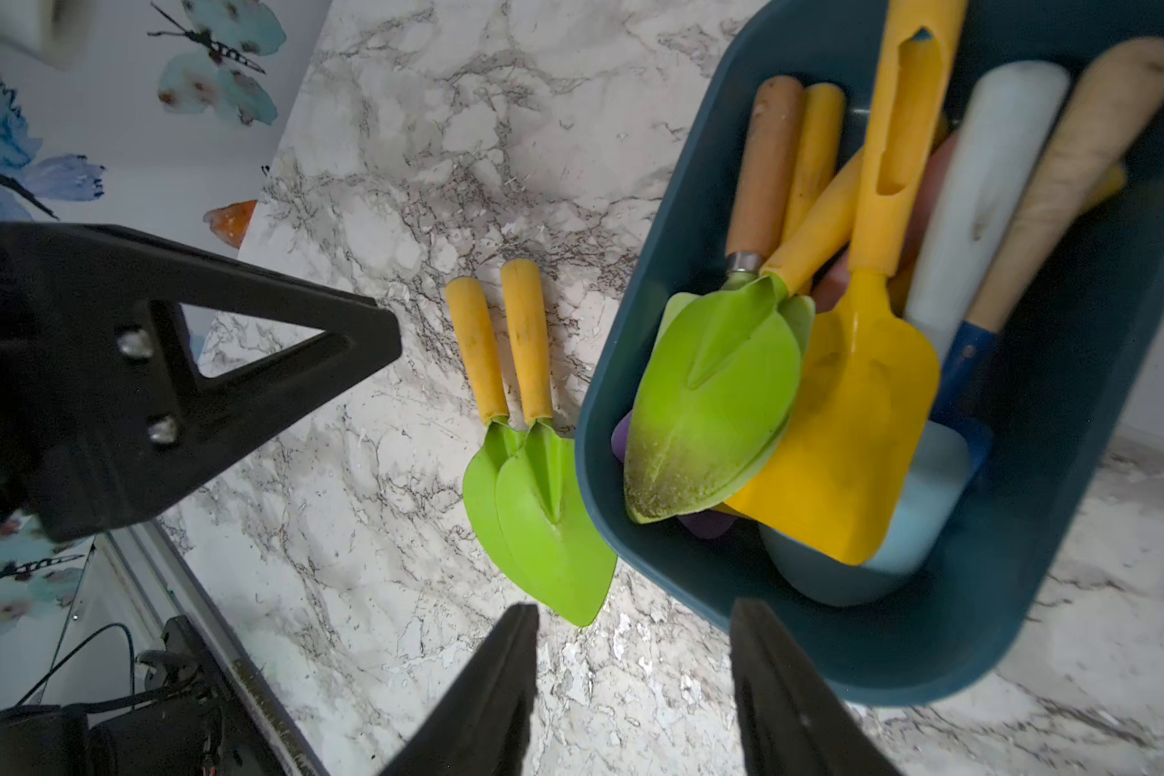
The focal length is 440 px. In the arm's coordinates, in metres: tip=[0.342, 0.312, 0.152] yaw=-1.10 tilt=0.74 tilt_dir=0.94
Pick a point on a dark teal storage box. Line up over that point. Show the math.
Dark teal storage box: pixel (903, 650)
Spot straight below the gripper: (722, 550)
Offset right in the picture ≈ 0.066 m
Offset up in the picture ≈ -0.026 m
Picture right, in the arm's axes = (cos(yaw), sin(yaw)) = (cos(-1.10), sin(-1.10)) = (0.454, -0.891)
Picture up, in the arm's axes = (-sin(yaw), cos(yaw)) = (0.891, 0.454)
Move = offset right × picture right + offset up × picture up = 0.066 × (0.454, -0.891) + (-0.026) × (0.891, 0.454) = (0.007, -0.071) m
New position = tip + move = (0.342, 0.312) + (0.007, -0.071) = (0.349, 0.241) m
Length of the move = √(0.007² + (-0.071)²) = 0.071 m
Already lined up (within 0.02 m)? 0.071 ≥ 0.02, so no
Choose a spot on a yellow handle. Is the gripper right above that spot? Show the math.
Yellow handle: pixel (519, 273)
Spot straight below the gripper: (722, 550)
Offset right in the picture ≈ -0.121 m
Offset up in the picture ≈ 0.147 m
Picture right, in the arm's axes = (cos(yaw), sin(yaw)) = (cos(-1.10), sin(-1.10)) = (0.454, -0.891)
Picture up, in the arm's axes = (-sin(yaw), cos(yaw)) = (0.891, 0.454)
Move = offset right × picture right + offset up × picture up = -0.121 × (0.454, -0.891) + 0.147 × (0.891, 0.454) = (0.076, 0.175) m
New position = tip + move = (0.342, 0.312) + (0.076, 0.175) = (0.418, 0.487) m
Length of the move = √(0.076² + 0.175²) = 0.191 m
Lined up (within 0.02 m)? 0.191 ≥ 0.02, so no
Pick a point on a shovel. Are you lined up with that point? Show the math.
Shovel: pixel (566, 559)
Spot straight below the gripper: (722, 550)
Offset right in the picture ≈ -0.088 m
Offset up in the picture ≈ -0.012 m
Picture right, in the arm's axes = (cos(yaw), sin(yaw)) = (cos(-1.10), sin(-1.10)) = (0.454, -0.891)
Picture up, in the arm's axes = (-sin(yaw), cos(yaw)) = (0.891, 0.454)
Move = offset right × picture right + offset up × picture up = -0.088 × (0.454, -0.891) + (-0.012) × (0.891, 0.454) = (-0.051, 0.073) m
New position = tip + move = (0.342, 0.312) + (-0.051, 0.073) = (0.291, 0.385) m
Length of the move = √((-0.051)² + 0.073²) = 0.089 m
Lined up (within 0.02 m)? 0.089 ≥ 0.02, so no
